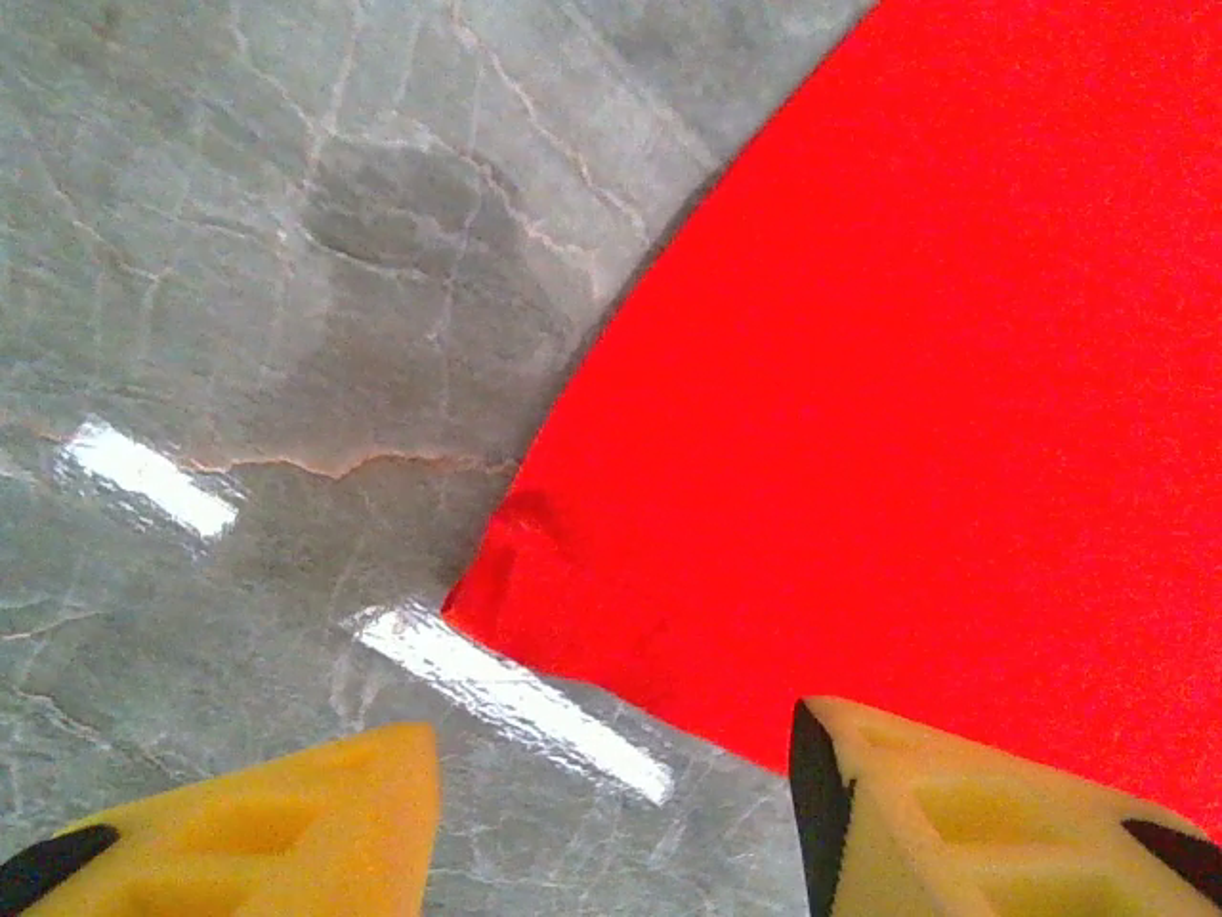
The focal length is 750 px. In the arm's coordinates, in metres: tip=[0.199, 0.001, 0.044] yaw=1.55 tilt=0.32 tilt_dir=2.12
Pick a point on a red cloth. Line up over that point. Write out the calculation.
Red cloth: pixel (881, 453)
Where the gripper would land: (556, 612)
Gap right in the picture ≈ 0.058 m
Gap up in the picture ≈ 0.022 m
Picture right, in the arm's axes = (cos(yaw), sin(yaw)) = (cos(1.55), sin(1.55)) = (0.021, 1.000)
Picture up, in the arm's axes = (-sin(yaw), cos(yaw)) = (-1.000, 0.021)
Move = gap right × picture right + gap up × picture up = 0.058 × (0.021, 1.000) + 0.022 × (-1.000, 0.021) = (-0.021, 0.058) m
Goal = tip + move = (0.199, 0.001) + (-0.021, 0.058) = (0.178, 0.059) m
Distance to move = √((-0.021)² + 0.058²) = 0.062 m
Lined up to begin with (within 0.02 m)? 0.062 ≥ 0.02, so no
